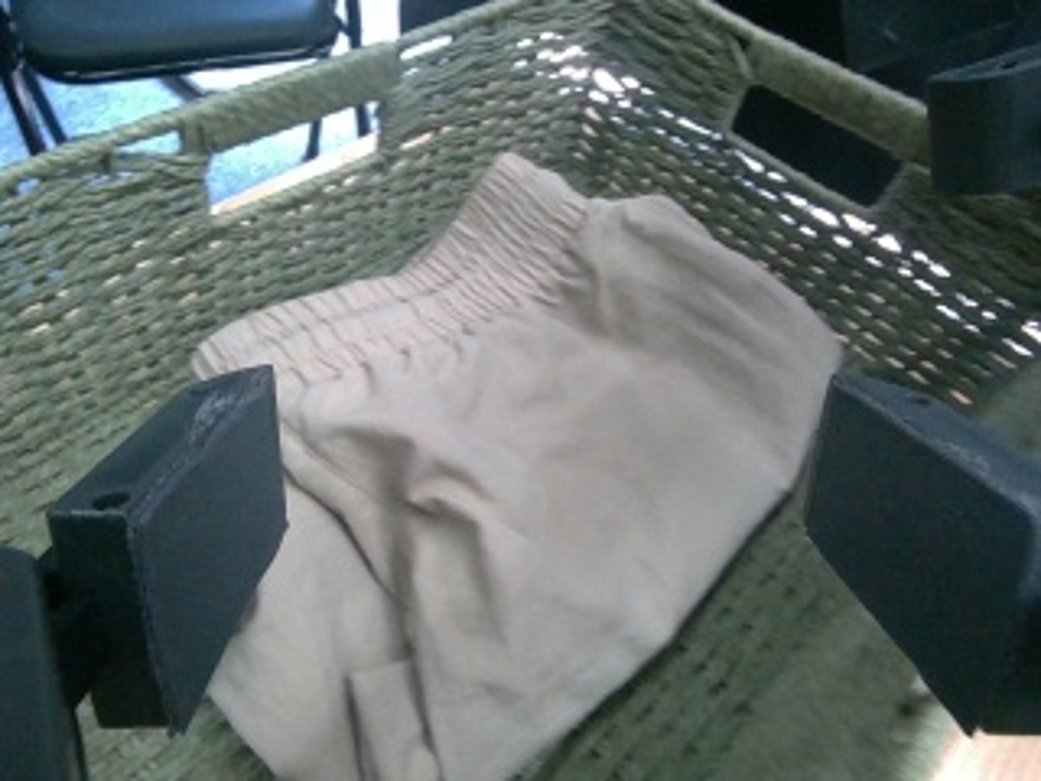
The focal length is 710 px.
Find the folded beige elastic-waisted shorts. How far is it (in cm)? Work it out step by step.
Location: (525, 437)
Opposite edges: (327, 295), (646, 660)
Apparent size = √((646 − 327)² + (660 − 295)²) = 485 px
True size ≈ 17.7 cm
Depth = focal length × true size ÷ apparent size = 710 × 17.7 ÷ 485 = 25.9 cm
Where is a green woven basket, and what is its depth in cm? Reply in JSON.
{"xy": [4, 310], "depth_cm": 22.2}
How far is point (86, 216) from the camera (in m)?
0.22
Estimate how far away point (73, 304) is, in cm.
23.8
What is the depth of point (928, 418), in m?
0.08
